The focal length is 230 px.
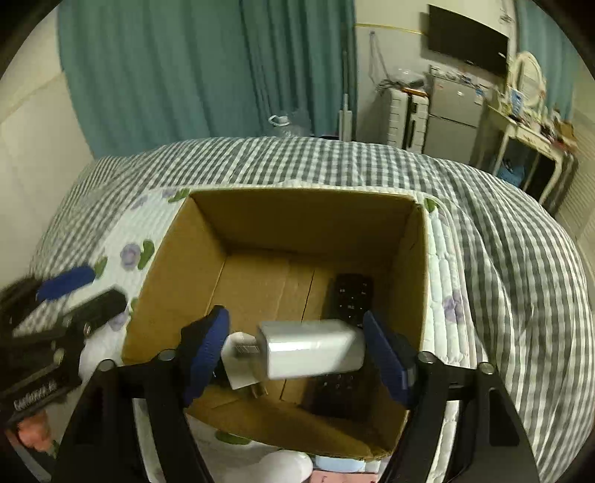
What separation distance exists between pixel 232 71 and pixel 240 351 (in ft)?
6.307

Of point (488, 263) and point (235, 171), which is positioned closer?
point (488, 263)

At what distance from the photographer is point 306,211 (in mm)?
202

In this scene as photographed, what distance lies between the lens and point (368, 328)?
10.0 cm

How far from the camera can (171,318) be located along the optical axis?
19.8 centimetres

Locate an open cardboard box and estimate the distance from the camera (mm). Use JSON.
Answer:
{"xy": [309, 208], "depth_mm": 199}

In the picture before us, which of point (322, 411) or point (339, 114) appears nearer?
point (322, 411)

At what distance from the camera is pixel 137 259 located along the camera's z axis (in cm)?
29.0

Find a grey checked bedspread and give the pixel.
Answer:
(502, 242)

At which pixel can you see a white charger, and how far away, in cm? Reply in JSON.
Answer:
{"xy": [241, 352], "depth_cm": 18.5}

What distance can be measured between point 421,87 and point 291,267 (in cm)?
158.3

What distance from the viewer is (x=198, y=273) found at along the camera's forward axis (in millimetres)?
239

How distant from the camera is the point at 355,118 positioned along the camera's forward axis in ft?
5.680

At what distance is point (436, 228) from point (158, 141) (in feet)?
4.275

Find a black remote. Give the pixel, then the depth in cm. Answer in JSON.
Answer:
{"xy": [351, 295], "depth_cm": 22.6}

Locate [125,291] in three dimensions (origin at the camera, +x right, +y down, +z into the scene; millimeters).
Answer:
(-255, 62, 265)

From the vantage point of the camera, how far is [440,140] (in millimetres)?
1267

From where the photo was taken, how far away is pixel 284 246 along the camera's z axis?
26.7 cm

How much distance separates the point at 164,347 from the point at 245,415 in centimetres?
10.7

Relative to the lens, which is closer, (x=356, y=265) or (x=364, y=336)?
(x=364, y=336)

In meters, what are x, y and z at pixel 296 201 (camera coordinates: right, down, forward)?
(-0.001, -0.041, 0.195)
